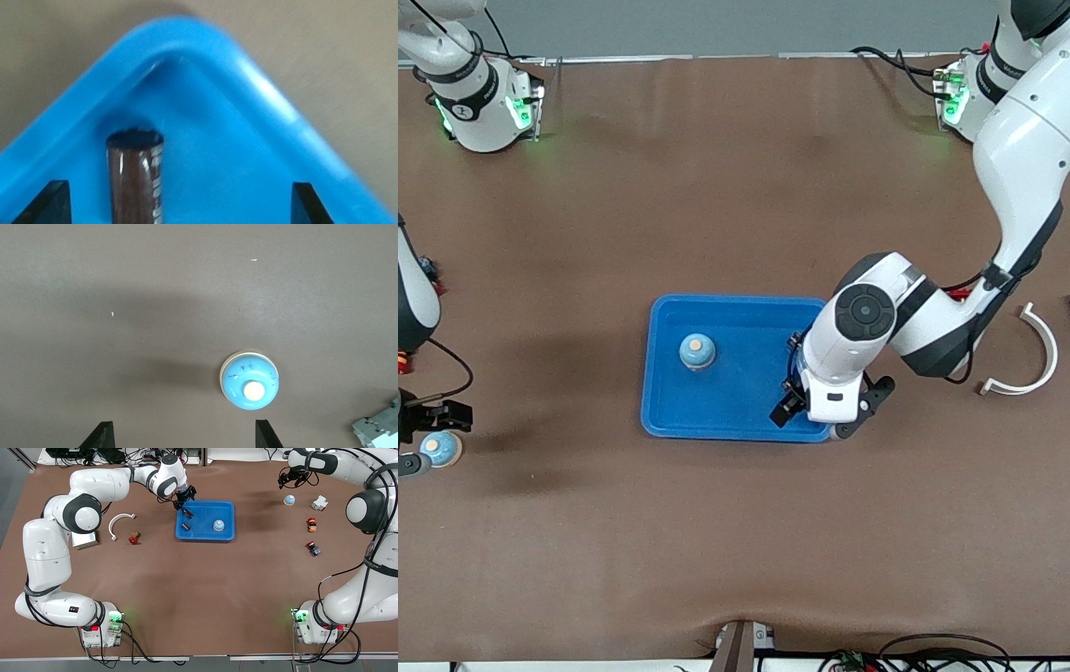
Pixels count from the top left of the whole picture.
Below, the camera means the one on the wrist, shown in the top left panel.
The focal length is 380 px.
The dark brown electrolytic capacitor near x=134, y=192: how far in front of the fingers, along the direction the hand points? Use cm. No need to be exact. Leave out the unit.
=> 2
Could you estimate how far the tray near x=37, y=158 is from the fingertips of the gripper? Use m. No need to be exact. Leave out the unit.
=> 0.07
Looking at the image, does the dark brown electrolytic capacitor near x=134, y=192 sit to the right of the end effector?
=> No
